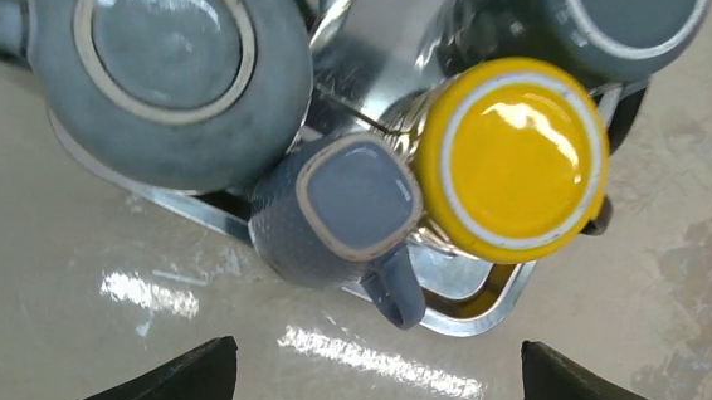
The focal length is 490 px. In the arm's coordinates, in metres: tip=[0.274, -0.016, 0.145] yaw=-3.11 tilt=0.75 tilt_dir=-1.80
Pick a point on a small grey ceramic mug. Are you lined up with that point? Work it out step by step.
Small grey ceramic mug: at (339, 206)
Spot straight below the gripper: (333, 286)
Offset right in the image ≈ -0.008 m
Offset up in the image ≈ 0.043 m
Image right, in the arm's axes = (cos(yaw), sin(yaw)) = (cos(-3.11), sin(-3.11)) = (-1.000, -0.032)
Image up, in the arm's axes = (-sin(yaw), cos(yaw)) = (0.032, -1.000)
Move = offset right × image right + offset up × image up = -0.008 × (-1.000, -0.032) + 0.043 × (0.032, -1.000) = (0.009, -0.043) m
Target = tip + move = (0.274, -0.016) + (0.009, -0.043) = (0.283, -0.059) m
Length of the move = √(0.009² + (-0.043)²) = 0.044 m
Lined up (within 0.02 m)? 0.044 ≥ 0.02, so no
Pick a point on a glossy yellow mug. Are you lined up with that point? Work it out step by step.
Glossy yellow mug: at (506, 150)
Spot straight below the gripper: (333, 286)
Offset right in the image ≈ 0.059 m
Offset up in the image ≈ 0.065 m
Image right, in the arm's axes = (cos(yaw), sin(yaw)) = (cos(-3.11), sin(-3.11)) = (-1.000, -0.032)
Image up, in the arm's axes = (-sin(yaw), cos(yaw)) = (0.032, -1.000)
Move = offset right × image right + offset up × image up = 0.059 × (-1.000, -0.032) + 0.065 × (0.032, -1.000) = (-0.057, -0.067) m
Target = tip + move = (0.274, -0.016) + (-0.057, -0.067) = (0.217, -0.083) m
Length of the move = √((-0.057)² + (-0.067)²) = 0.088 m
Lined up (within 0.02 m)? 0.088 ≥ 0.02, so no
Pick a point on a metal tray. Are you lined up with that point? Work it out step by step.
Metal tray: at (369, 14)
Spot straight below the gripper: (333, 286)
Offset right in the image ≈ 0.020 m
Offset up in the image ≈ 0.143 m
Image right, in the arm's axes = (cos(yaw), sin(yaw)) = (cos(-3.11), sin(-3.11)) = (-1.000, -0.032)
Image up, in the arm's axes = (-sin(yaw), cos(yaw)) = (0.032, -1.000)
Move = offset right × image right + offset up × image up = 0.020 × (-1.000, -0.032) + 0.143 × (0.032, -1.000) = (-0.015, -0.144) m
Target = tip + move = (0.274, -0.016) + (-0.015, -0.144) = (0.259, -0.160) m
Length of the move = √((-0.015)² + (-0.144)²) = 0.145 m
Lined up (within 0.02 m)? 0.145 ≥ 0.02, so no
